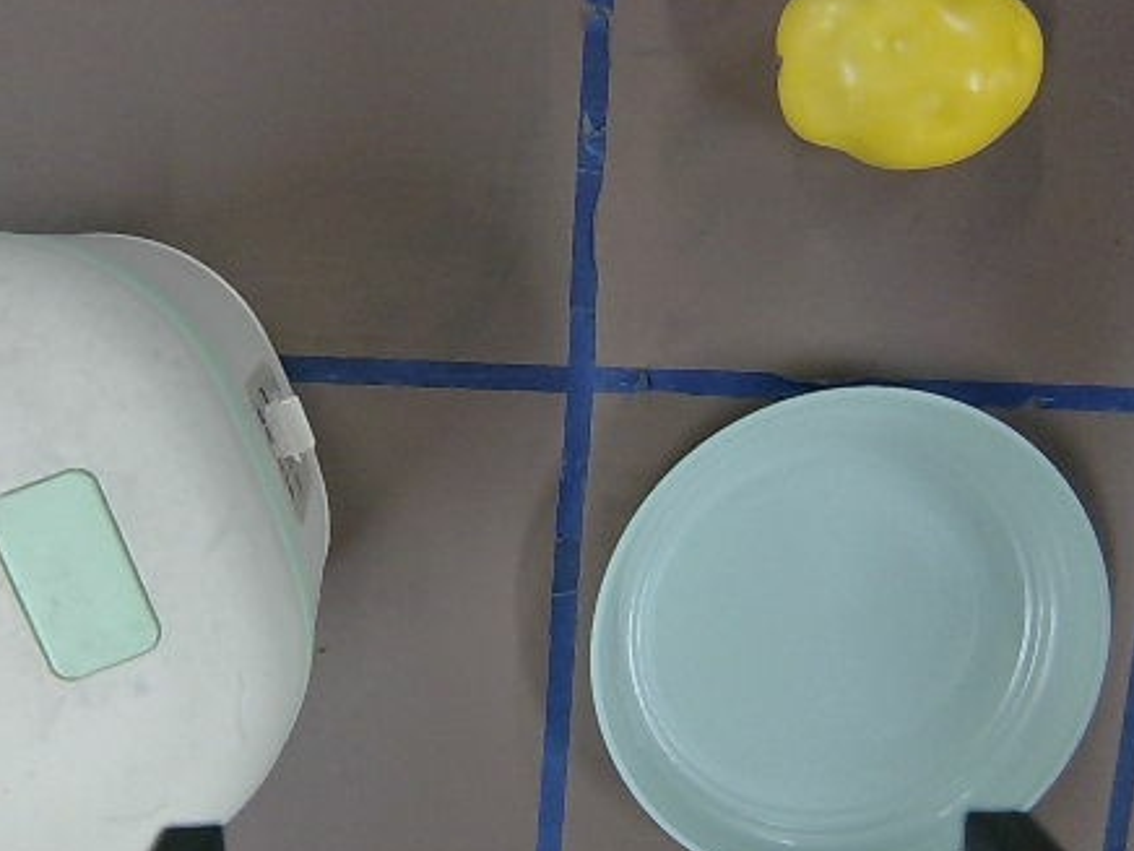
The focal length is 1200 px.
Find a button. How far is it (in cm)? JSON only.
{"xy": [71, 573], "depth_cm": 26.6}
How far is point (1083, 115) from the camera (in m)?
0.450
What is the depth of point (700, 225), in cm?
44.9
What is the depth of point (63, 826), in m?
0.277
